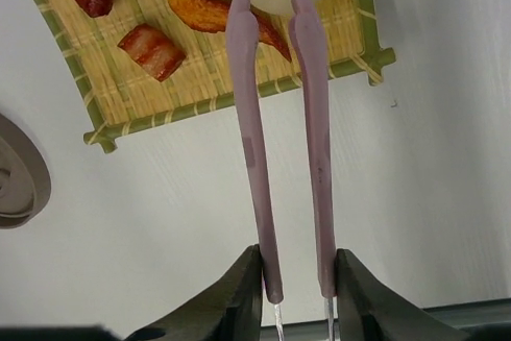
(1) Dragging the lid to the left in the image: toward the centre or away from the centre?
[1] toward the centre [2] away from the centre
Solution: 2
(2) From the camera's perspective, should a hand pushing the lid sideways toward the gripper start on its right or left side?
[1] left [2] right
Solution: 1
